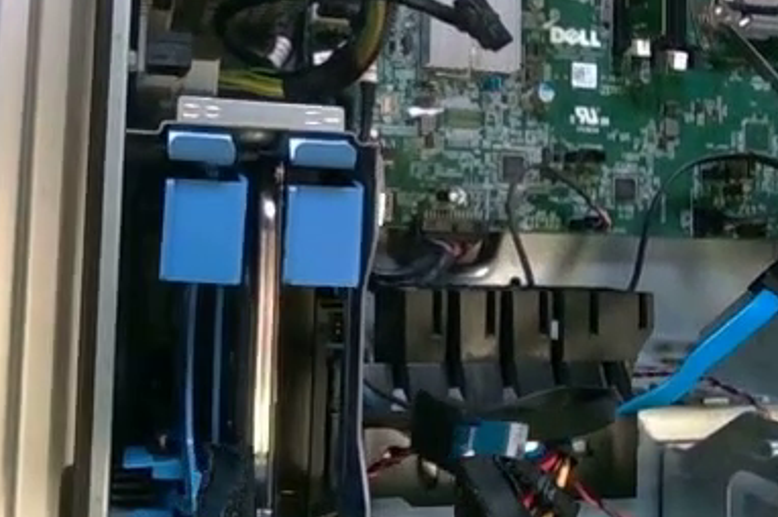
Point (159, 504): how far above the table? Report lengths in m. Its height is 0.124 meters.
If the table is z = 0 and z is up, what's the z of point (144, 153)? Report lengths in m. It's 0.156 meters up.
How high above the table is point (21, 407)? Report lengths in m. It's 0.000 meters up.
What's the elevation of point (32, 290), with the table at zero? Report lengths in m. It's 0.000 meters up.
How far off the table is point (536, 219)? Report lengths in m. Its height is 0.017 meters.
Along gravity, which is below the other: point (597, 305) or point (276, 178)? It's point (597, 305).
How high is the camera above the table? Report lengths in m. The camera is at 0.366 meters.
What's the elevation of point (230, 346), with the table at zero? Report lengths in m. Its height is 0.135 meters.
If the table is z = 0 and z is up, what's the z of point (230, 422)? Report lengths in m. Its height is 0.137 meters.
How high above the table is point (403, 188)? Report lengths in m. It's 0.019 meters up.
